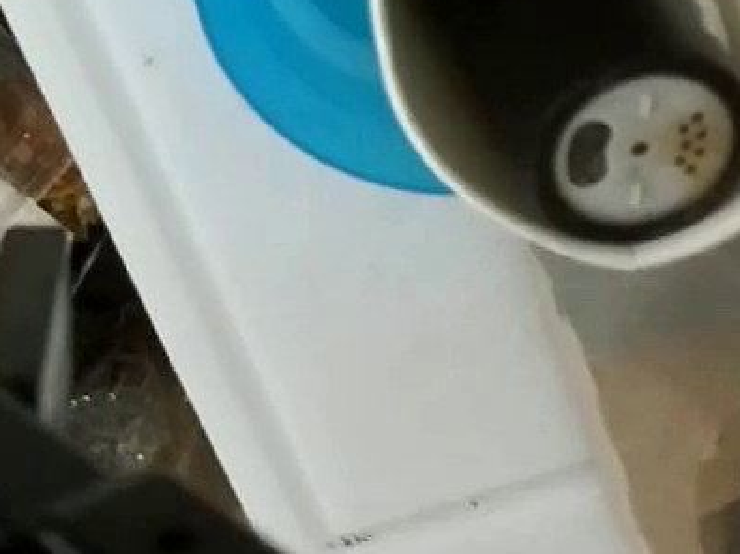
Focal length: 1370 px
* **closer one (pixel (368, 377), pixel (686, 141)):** Pixel (686, 141).
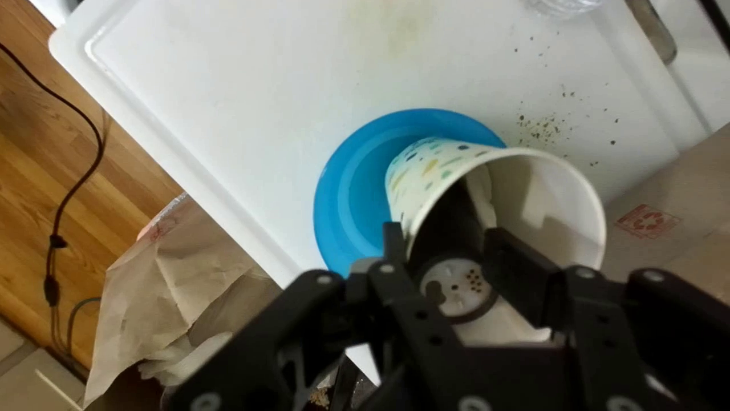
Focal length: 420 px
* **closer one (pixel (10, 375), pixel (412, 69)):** Pixel (412, 69).
